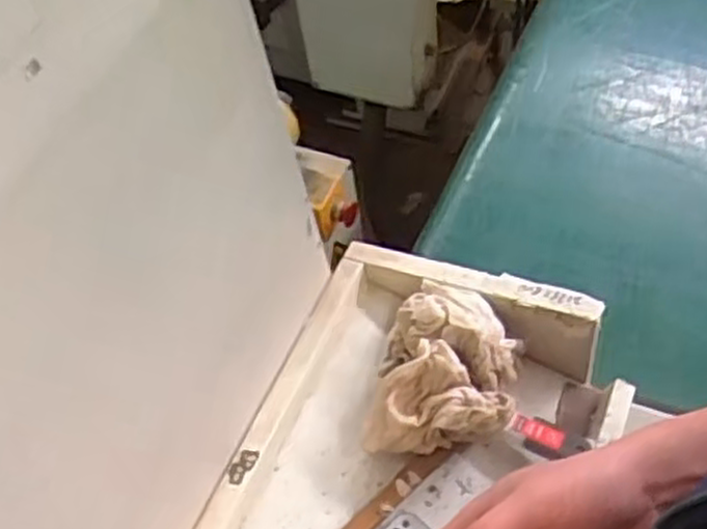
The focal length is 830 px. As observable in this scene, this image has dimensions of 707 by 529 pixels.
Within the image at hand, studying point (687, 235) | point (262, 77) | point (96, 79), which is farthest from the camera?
point (687, 235)

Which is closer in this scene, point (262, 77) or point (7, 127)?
point (7, 127)

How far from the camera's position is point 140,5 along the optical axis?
39.7 cm

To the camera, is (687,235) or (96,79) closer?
(96,79)

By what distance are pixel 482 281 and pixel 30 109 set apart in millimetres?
355

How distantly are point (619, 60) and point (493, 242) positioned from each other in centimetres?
33.3

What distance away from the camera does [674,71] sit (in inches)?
42.86

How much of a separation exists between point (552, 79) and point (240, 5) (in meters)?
0.737

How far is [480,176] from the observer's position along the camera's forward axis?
1056mm

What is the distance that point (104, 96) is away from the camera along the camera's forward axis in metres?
0.389

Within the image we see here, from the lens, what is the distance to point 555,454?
1.906 feet

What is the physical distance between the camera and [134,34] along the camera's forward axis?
0.400 m

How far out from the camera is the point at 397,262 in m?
0.641

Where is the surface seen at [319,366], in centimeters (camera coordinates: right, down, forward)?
(-2.3, 7.7, 60.8)

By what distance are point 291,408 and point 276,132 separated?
189mm

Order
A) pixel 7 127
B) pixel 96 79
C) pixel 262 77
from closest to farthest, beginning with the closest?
pixel 7 127, pixel 96 79, pixel 262 77

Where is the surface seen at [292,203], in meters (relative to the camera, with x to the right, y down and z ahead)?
(-0.038, -0.038, 0.573)

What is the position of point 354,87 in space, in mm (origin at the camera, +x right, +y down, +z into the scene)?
(15, -418, 2092)

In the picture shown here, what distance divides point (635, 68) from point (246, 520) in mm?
833

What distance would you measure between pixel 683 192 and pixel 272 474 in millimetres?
677

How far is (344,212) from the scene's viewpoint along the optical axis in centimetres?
127.2

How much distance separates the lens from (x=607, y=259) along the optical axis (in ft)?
3.168
